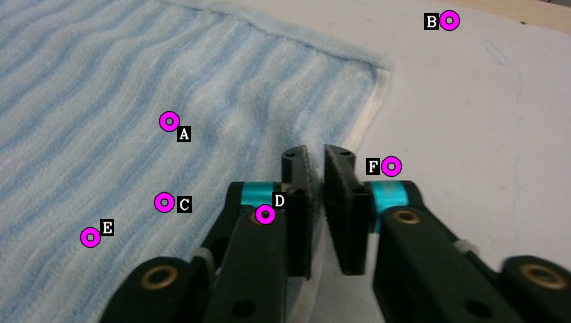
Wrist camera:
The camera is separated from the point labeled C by 4.4 in.
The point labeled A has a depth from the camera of 5.2 in.
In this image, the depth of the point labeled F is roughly 4.7 in.
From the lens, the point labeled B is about 6.8 in away.
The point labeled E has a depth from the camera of 4.1 in.
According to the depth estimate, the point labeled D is 2.7 in from the camera.
